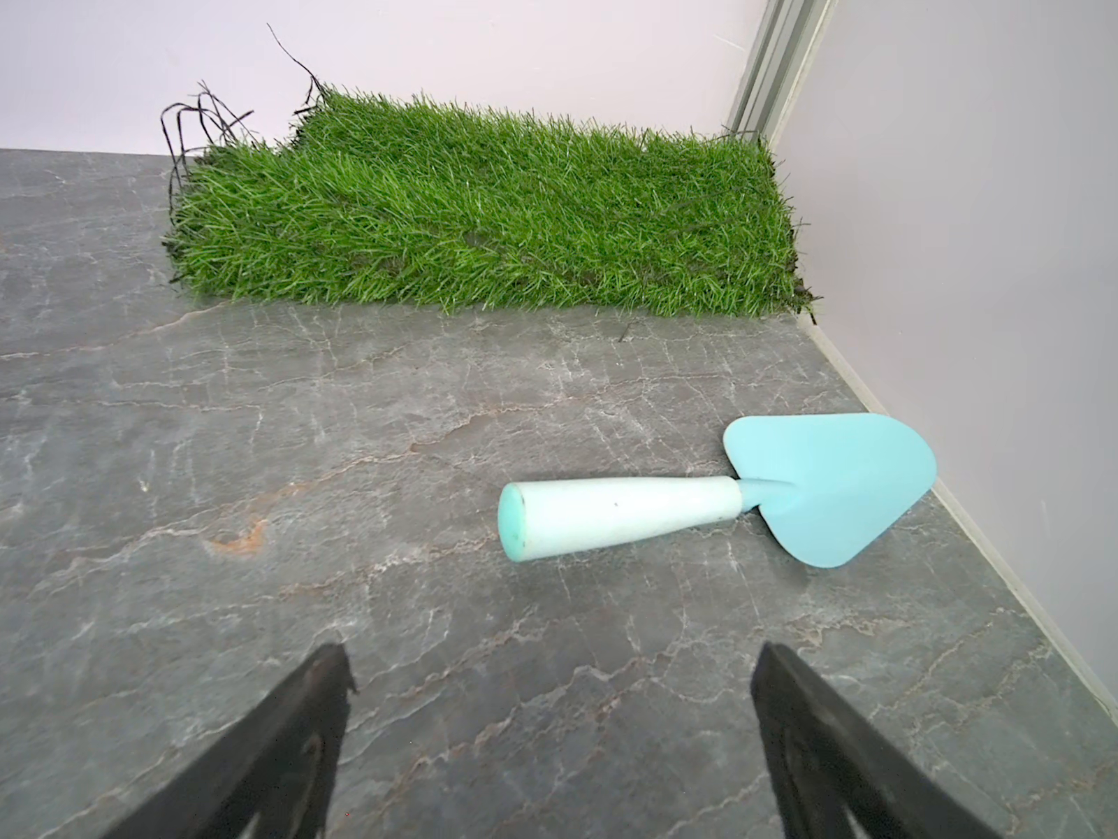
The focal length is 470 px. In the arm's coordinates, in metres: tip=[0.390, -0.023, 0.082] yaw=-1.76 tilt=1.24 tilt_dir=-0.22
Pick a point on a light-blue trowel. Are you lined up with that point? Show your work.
Light-blue trowel: at (710, 502)
Spot straight below the gripper: (528, 753)
Gap right in the picture ≈ 0.069 m
Gap up in the picture ≈ 0.078 m
Picture right, in the arm's axes = (cos(yaw), sin(yaw)) = (cos(-1.76), sin(-1.76)) = (-0.188, -0.982)
Picture up, in the arm's axes = (-sin(yaw), cos(yaw)) = (0.982, -0.188)
Move = gap right × picture right + gap up × picture up = 0.069 × (-0.188, -0.982) + 0.078 × (0.982, -0.188) = (0.064, -0.082) m
Goal = tip + move = (0.390, -0.023) + (0.064, -0.082) = (0.454, -0.105) m
Distance to move = √(0.064² + (-0.082)²) = 0.104 m
Lined up (within 0.02 m)? 0.104 ≥ 0.02, so no
